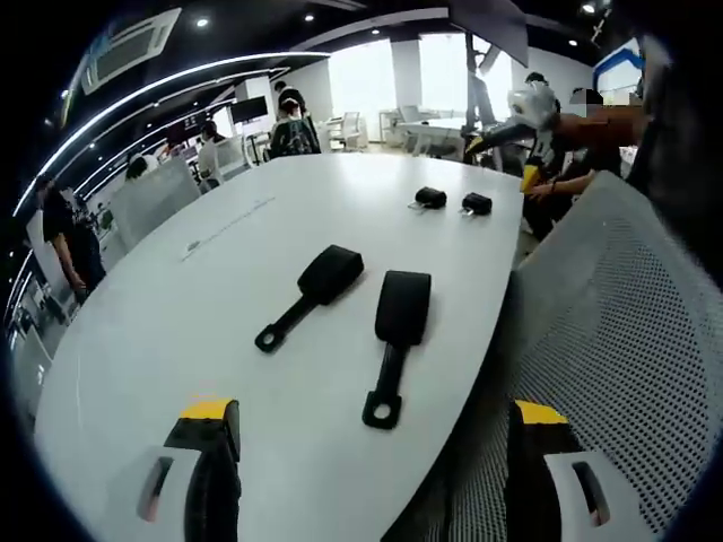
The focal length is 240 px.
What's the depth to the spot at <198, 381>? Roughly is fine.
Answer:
The camera is 0.21 meters from the spot at <198, 381>.
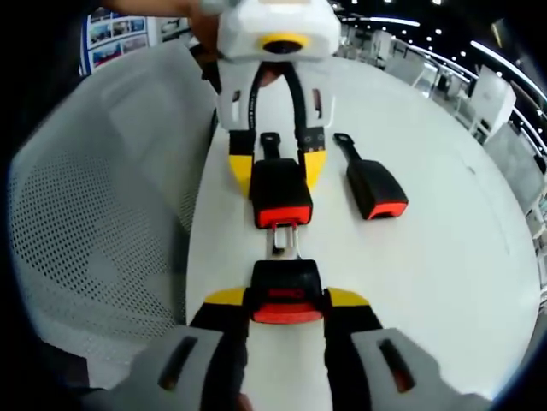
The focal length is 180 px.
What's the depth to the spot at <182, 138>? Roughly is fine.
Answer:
The camera is 0.21 meters from the spot at <182, 138>.
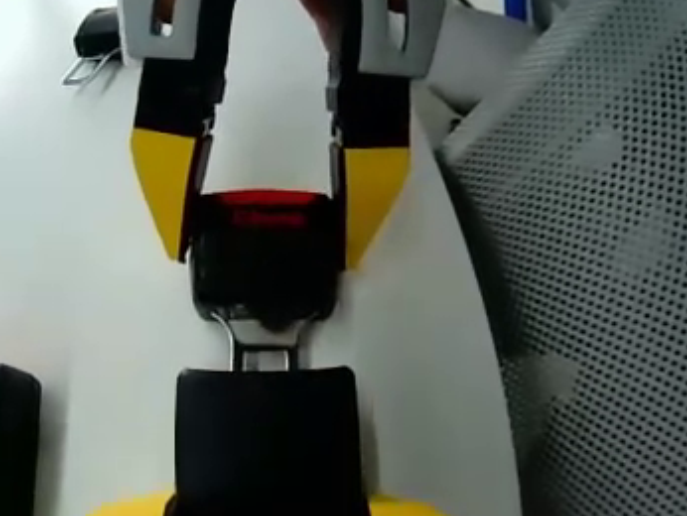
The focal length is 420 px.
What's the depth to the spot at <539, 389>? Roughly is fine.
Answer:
The camera is 0.16 meters from the spot at <539, 389>.
